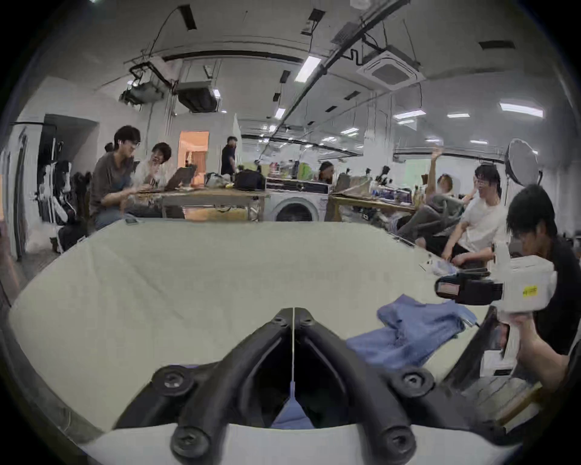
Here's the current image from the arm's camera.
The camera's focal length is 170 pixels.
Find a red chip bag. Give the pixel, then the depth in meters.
not in view
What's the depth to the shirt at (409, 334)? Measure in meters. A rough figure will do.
0.29
